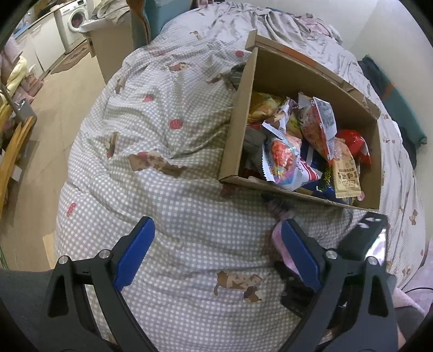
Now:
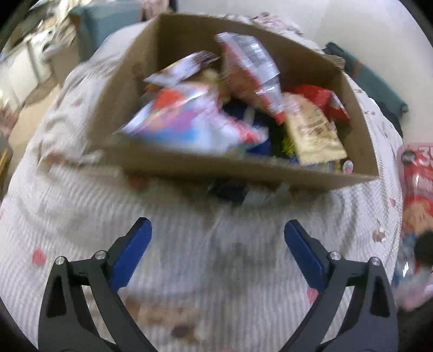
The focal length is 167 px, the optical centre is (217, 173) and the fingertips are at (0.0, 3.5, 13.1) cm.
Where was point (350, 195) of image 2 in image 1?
[357, 213]
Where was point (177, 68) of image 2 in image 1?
[282, 122]
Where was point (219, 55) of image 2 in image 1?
[298, 104]
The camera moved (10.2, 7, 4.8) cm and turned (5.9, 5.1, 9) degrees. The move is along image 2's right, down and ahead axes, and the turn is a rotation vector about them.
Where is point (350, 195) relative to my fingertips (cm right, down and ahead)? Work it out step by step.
Match in image 1: (357, 213)
Lens distortion: too large to triangulate
Depth by eye ≈ 19.2 cm
Right of the camera ≈ 20.1 cm
Down from the camera ≈ 3.2 cm
From the fingertips = (right, down, depth) - fingertips = (20.1, 3.2, 19.2) - (0.0, 3.5, 13.1) = (20.1, -0.3, 6.1) cm
Between the fingers? no
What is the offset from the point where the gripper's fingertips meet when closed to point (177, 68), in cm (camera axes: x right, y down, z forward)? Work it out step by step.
Match in image 1: (282, 122)
Lens distortion: too large to triangulate
Depth by eye ≈ 14.8 cm
Right of the camera ≈ -4.3 cm
Down from the camera ≈ -11.1 cm
From the fingertips = (right, down, depth) - fingertips = (-4.3, -11.1, 14.8) - (0.0, 3.5, 13.1) = (-4.3, -14.6, 1.7) cm
Between the fingers? no
